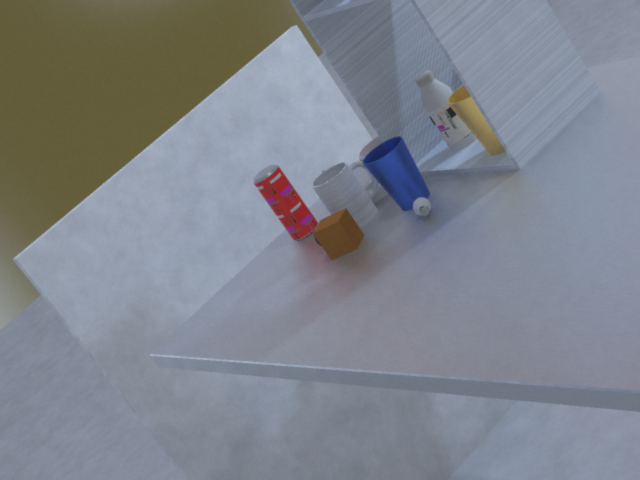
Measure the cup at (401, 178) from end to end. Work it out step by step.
Physical size ~ 11.1 cm
Edge pixels: (378, 145), (416, 198)
Size in pixels = sqrt((416 - 378)**2 + (198 - 145)**2) = 65 px
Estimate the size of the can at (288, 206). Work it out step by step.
Physical size ~ 13.8 cm
Edge pixels: (263, 170), (308, 235)
Size in pixels = sqrt((308 - 263)**2 + (235 - 170)**2) = 79 px
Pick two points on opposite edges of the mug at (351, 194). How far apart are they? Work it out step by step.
Physical size ~ 11.5 cm
Edge pixels: (331, 167), (370, 220)
Size in pixels = sqrt((370 - 331)**2 + (220 - 167)**2) = 66 px
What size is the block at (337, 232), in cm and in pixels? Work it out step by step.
Physical size ~ 6.6 cm
Edge pixels: (327, 217), (350, 251)
Size in pixels = sqrt((350 - 327)**2 + (251 - 217)**2) = 41 px
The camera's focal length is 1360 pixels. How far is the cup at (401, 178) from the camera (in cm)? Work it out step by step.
Depth = focal length * physical size / size in pixels = 1360 * 11.1 / 65 = 232.2 cm
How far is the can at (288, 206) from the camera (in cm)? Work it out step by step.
Depth = focal length * physical size / size in pixels = 1360 * 13.8 / 79 = 237.6 cm
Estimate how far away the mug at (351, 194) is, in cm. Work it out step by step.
Depth = focal length * physical size / size in pixels = 1360 * 11.5 / 66 = 237.0 cm
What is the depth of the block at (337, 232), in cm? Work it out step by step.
Depth = focal length * physical size / size in pixels = 1360 * 6.6 / 41 = 218.9 cm
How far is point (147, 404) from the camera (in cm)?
259.5
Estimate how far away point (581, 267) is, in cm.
164.5
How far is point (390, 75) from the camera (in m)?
2.300
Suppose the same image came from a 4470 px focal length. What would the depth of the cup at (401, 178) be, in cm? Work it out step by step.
Depth = focal length * physical size / size in pixels = 4470 * 11.1 / 65 = 763.3 cm
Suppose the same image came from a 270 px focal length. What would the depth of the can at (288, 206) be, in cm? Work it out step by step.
Depth = focal length * physical size / size in pixels = 270 * 13.8 / 79 = 47.2 cm
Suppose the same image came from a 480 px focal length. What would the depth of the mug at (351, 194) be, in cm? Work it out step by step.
Depth = focal length * physical size / size in pixels = 480 * 11.5 / 66 = 83.6 cm
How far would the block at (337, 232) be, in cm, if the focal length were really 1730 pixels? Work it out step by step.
Depth = focal length * physical size / size in pixels = 1730 * 6.6 / 41 = 278.5 cm
